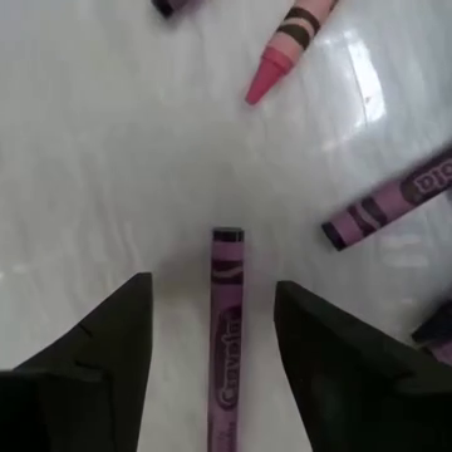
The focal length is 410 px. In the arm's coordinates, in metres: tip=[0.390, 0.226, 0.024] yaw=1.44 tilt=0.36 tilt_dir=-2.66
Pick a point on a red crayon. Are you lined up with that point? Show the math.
Red crayon: pixel (294, 48)
Spot straight below the gripper: (222, 296)
Error right in the picture: about 0.018 m
Error up in the picture: about 0.062 m
Picture right, in the arm's axes = (cos(yaw), sin(yaw)) = (cos(1.44), sin(1.44)) = (0.130, 0.991)
Picture up, in the arm's axes = (-sin(yaw), cos(yaw)) = (-0.991, 0.130)
Move = error right * picture right + error up * picture up = 0.018 * (0.130, 0.991) + 0.062 * (-0.991, 0.130) = (-0.059, 0.026) m
New position = tip + move = (0.390, 0.226) + (-0.059, 0.026) = (0.331, 0.252) m
Distance to move = sqrt((-0.059)^2 + 0.026^2) = 0.064 m
Lined up (within 0.02 m)? 0.064 >= 0.02, so no
